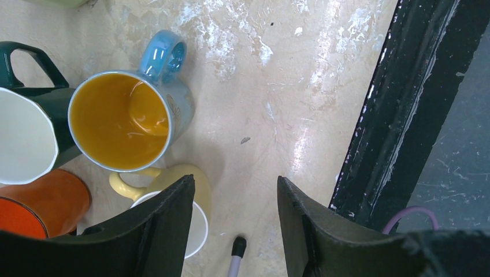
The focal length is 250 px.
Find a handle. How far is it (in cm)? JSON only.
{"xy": [14, 83], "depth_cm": 20.7}
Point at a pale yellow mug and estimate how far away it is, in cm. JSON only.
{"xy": [167, 175], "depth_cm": 27.4}
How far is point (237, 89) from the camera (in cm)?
31.1
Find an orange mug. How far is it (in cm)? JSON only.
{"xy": [45, 205], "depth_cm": 26.7}
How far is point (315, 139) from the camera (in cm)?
33.2
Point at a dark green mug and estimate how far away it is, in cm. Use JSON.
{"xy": [38, 147], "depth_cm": 20.8}
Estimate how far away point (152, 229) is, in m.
0.081
